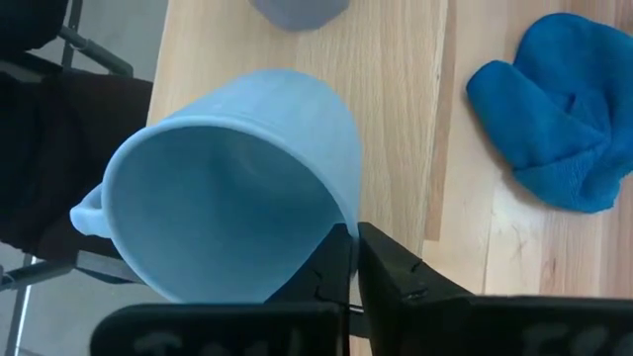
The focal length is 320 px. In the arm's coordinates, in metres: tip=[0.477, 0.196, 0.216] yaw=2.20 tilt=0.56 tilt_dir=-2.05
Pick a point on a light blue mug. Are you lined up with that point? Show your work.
Light blue mug: at (227, 188)
Spot straight below the gripper: (388, 227)
Error right in the picture: about -0.068 m
Error up in the picture: about 0.021 m
Picture right, in the arm's axes = (cos(yaw), sin(yaw)) = (cos(2.20), sin(2.20)) = (-0.589, 0.808)
Picture up, in the arm's axes = (-sin(yaw), cos(yaw)) = (-0.808, -0.589)
Move = error right * picture right + error up * picture up = -0.068 * (-0.589, 0.808) + 0.021 * (-0.808, -0.589) = (0.023, -0.067) m
New position = tip + move = (0.477, 0.196) + (0.023, -0.067) = (0.500, 0.129) m
Length of the move = sqrt(0.023^2 + (-0.067)^2) = 0.071 m
Lined up (within 0.02 m)? 0.071 >= 0.02, so no
